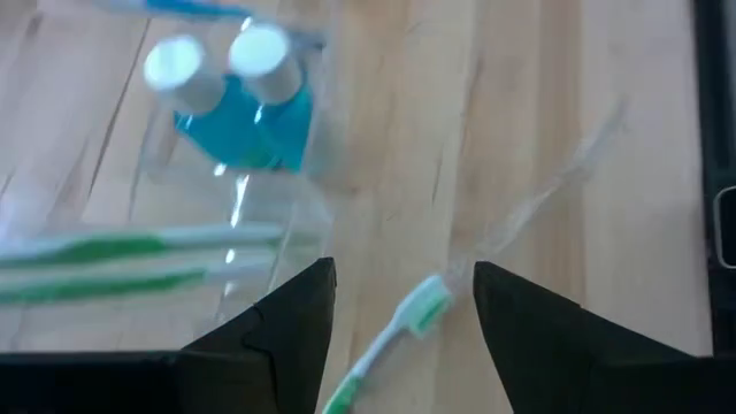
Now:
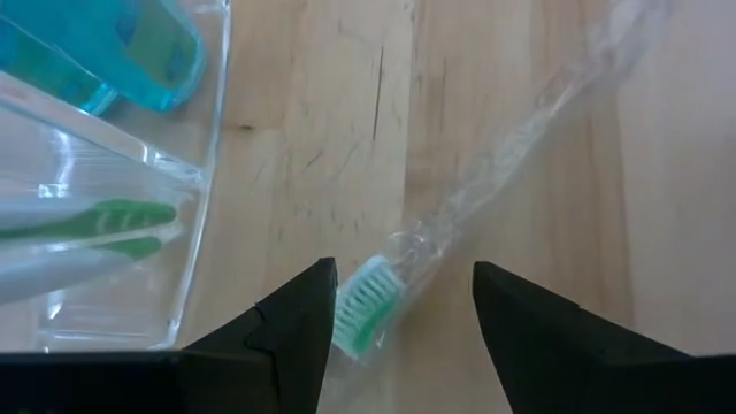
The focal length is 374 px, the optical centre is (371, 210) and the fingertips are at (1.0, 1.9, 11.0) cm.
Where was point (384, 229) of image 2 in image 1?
[436, 260]
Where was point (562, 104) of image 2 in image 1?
[549, 194]
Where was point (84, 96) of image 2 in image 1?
[266, 162]
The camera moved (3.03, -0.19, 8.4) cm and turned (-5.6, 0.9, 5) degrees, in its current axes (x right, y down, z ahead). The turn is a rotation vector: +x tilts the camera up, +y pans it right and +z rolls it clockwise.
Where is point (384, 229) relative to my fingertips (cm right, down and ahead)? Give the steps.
Same point in image 1: (436, 260)
Lens distortion: small
Without the rotation = (436, 260) rotated by (5.6, -0.9, -5) degrees = (432, 218)
Parallax in x = 432 − 384 = 48 px
Pixels from centre = 432 − 371 = 61 px
Depth = (focal length × move right − pixels from centre × move ahead) ÷ parallax = (374 × 3.03 − 61 × 8.4) ÷ 48 = (1133.22 − 512.4) ÷ 48 = 620.82 ÷ 48 = 12.9 cm
Right of the camera = (x − centre x) × depth ÷ focal length = (384 − 371) × 12.9 ÷ 374 = 0.4 cm
Down from the camera = (y − centre y) × depth ÷ focal length = (229 − 210) × 12.9 ÷ 374 = 0.7 cm
From the fingertips = (right, down, depth) − fingertips = (0.4, 0.7, 12.9) − (1.0, 1.9, 11.0) = (-0.6, -1.2, 1.9) cm
Between the fingers? no
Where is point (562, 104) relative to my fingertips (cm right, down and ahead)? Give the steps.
Same point in image 1: (549, 194)
Lens distortion: small
Without the rotation = (549, 194) rotated by (5.6, -0.9, -5) degrees = (540, 142)
Parallax in y = 142 − 104 = 38 px
Pixels from centre = 142 − 210 = -68 px
Depth = (focal length × move down − pixels from centre × move ahead) ÷ parallax = (374 × (-0.19) − (-68) × 8.4) ÷ 38 = (-71.06 − (-571.2)) ÷ 38 = 500.14 ÷ 38 = 13.2 cm
Right of the camera = (x − centre x) × depth ÷ focal length = (562 − 371) × 13.2 ÷ 374 = 6.7 cm
Down from the camera = (y − centre y) × depth ÷ focal length = (104 − 210) × 13.2 ÷ 374 = -3.7 cm
From the fingertips = (right, down, depth) − fingertips = (6.7, -3.7, 13.2) − (1.0, 1.9, 11.0) = (5.7, -5.6, 2.2) cm
Between the fingers? no
